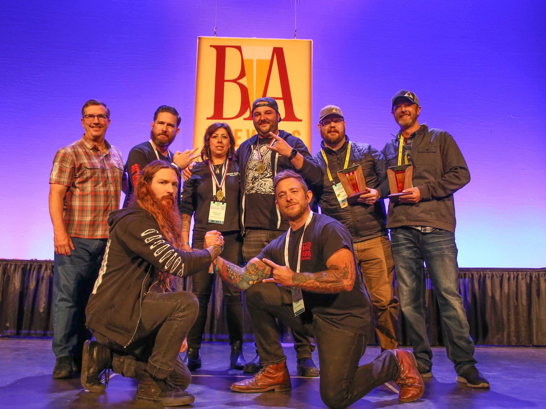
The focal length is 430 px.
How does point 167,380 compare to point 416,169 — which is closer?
point 167,380

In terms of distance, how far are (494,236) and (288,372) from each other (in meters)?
3.17

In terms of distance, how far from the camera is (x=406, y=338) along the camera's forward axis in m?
3.91

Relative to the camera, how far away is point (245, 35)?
186 inches

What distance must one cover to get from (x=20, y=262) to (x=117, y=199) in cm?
185

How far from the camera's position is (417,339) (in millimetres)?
2587

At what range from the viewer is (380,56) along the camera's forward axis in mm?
4799

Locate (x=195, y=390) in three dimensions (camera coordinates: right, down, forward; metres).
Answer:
(-0.40, 0.96, 2.20)

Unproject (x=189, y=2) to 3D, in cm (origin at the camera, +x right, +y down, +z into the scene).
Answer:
(-94, -227, 481)

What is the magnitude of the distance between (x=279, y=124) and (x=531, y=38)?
307 centimetres

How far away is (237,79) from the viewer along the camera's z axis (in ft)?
14.3

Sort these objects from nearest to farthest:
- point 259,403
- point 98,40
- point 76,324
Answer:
point 259,403 → point 76,324 → point 98,40

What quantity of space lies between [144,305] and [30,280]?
99.1 inches

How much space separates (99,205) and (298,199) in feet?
4.34

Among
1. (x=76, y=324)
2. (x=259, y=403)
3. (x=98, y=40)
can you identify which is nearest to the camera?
(x=259, y=403)

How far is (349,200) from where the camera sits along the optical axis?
9.45ft

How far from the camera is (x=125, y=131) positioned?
4614mm

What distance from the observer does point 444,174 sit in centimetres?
266

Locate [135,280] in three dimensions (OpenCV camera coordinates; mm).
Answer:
(-665, 369, 2072)

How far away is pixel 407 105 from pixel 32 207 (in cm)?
390

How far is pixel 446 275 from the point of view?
251cm

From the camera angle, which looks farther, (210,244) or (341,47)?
(341,47)
